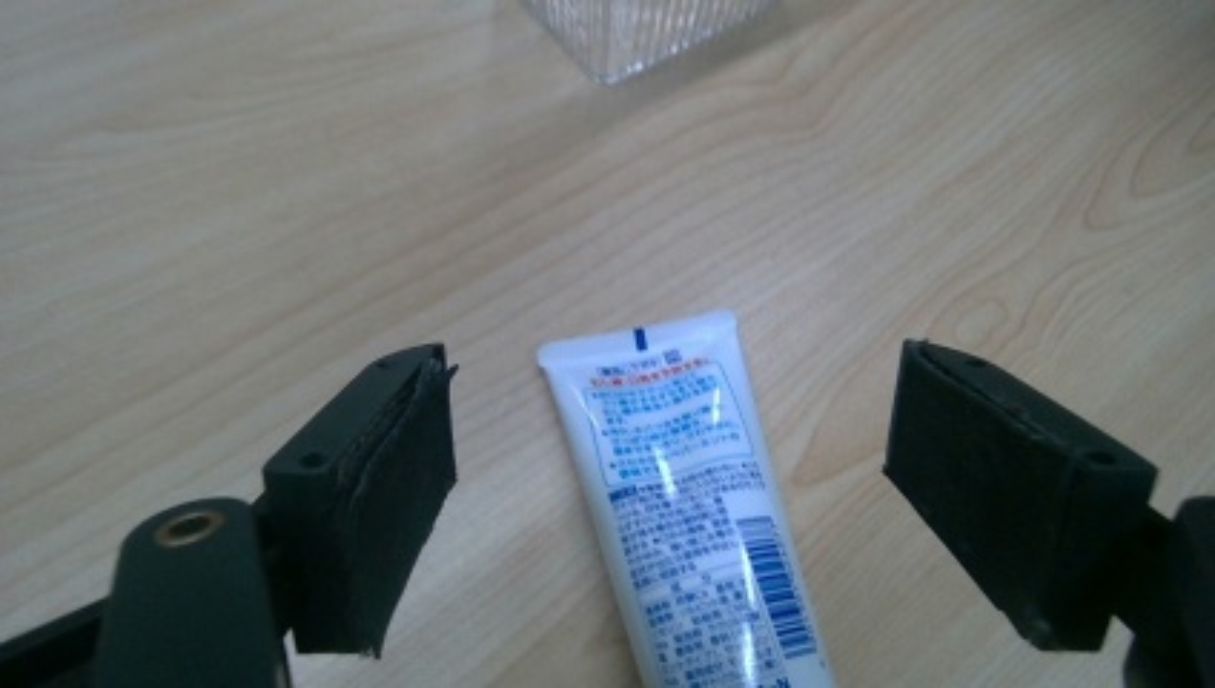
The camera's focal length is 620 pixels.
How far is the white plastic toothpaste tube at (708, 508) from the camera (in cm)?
16.4
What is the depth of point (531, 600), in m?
0.165
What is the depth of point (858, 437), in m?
0.189
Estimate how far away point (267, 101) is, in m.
0.226
